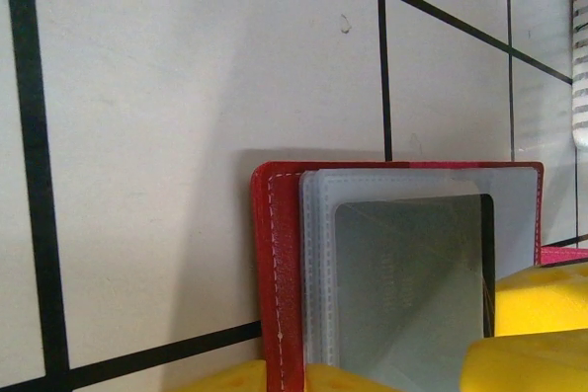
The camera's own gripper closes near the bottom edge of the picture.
Only counting the approach direction, the dark red card holder at (279, 247) is forward of the fingertip plane by 1.2cm.
To center the dark red card holder at (279, 247) on the tool axis, the gripper moves 0.1cm to the left and 3.0cm up.
